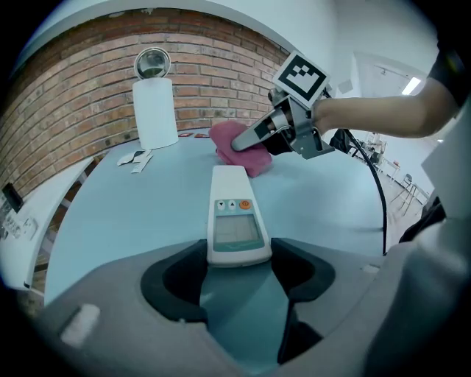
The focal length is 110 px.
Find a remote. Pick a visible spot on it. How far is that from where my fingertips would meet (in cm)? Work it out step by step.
Where the fingertips would meet: at (244, 235), depth: about 11.0 cm
Remote: at (234, 214), depth: about 11.2 cm
Forward = object depth - fingertip depth = 11.2 - 11.0 = 0.2 cm
Right of the fingertips: about -1.1 cm
Down from the fingertips: about -2.2 cm
Distance = sqrt(forward^2 + right^2 + down^2) = sqrt(0.2^2 + (-1.1)^2 + (-2.2)^2) = 2.5 cm
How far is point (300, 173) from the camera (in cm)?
22.7
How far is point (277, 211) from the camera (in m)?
0.139
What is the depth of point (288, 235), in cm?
11.1
